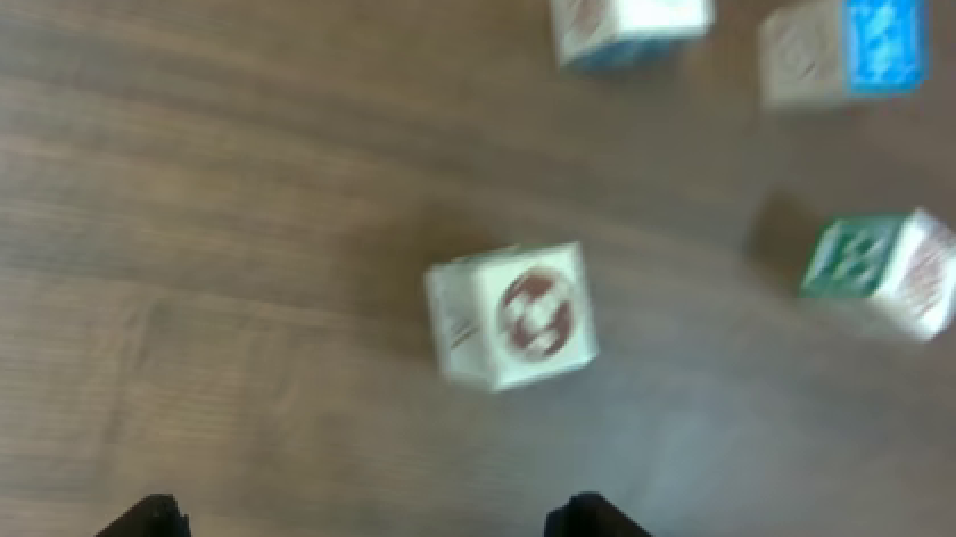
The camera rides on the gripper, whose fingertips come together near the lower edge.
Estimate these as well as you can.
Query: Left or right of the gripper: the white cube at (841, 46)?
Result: Right.
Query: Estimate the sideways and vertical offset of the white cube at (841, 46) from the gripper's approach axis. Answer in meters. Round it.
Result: 0.14m to the right, 0.04m up.
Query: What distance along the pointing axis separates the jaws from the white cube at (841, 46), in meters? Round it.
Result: 0.15m.
